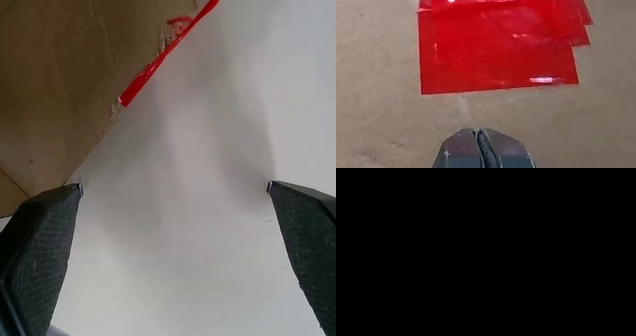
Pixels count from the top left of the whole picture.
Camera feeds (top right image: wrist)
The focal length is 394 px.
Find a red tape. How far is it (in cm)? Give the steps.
Location: (496, 24)
Endpoints: (418, 25), (591, 25)
Apparent span = 591 - 418 = 173 px
True span ≈ 5.3 cm
Depth = focal length × true span / apparent span = 394 × 5.3 / 173 = 12.1 cm
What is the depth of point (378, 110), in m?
0.11
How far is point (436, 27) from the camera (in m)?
0.12
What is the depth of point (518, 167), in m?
0.07
